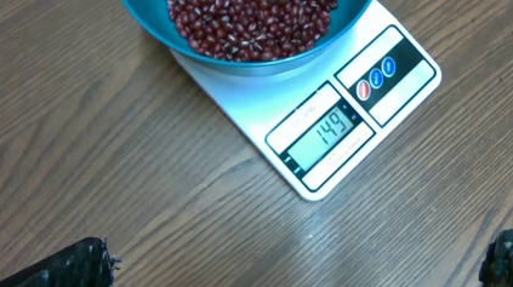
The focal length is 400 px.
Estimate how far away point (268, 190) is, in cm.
30.0
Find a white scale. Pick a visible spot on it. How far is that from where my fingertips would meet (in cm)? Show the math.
Where the fingertips would meet: pixel (300, 261), depth ≈ 9.5 cm
White scale: pixel (317, 114), depth ≈ 29.7 cm
Ahead = object depth - fingertip depth = 29.7 - 9.5 = 20.2 cm
Right of the fingertips ≈ 1.1 cm
Down from the fingertips ≈ -4.0 cm
Total distance = sqrt(ahead^2 + right^2 + down^2) = sqrt(20.2^2 + 1.1^2 + (-4.0)^2) = 20.6 cm
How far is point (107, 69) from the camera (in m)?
0.314
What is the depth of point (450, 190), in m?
0.309
